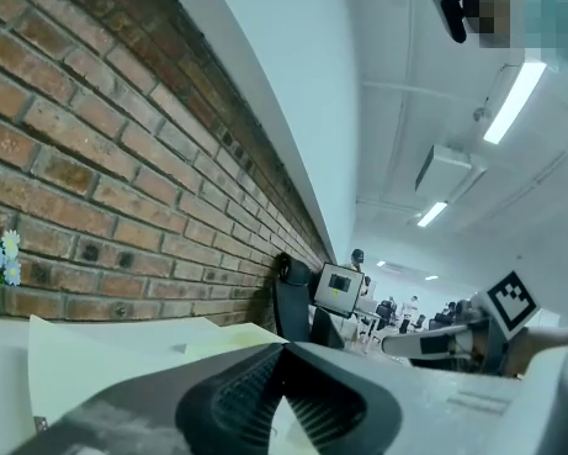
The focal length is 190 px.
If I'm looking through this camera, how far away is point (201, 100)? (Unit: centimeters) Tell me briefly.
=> Estimated at 41.6 centimetres.
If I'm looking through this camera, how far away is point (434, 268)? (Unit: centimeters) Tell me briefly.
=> Estimated at 381.6 centimetres.
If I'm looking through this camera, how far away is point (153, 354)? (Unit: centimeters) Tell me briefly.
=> Estimated at 26.7 centimetres.
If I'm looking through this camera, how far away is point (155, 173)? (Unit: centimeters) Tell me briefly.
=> Estimated at 35.7 centimetres.
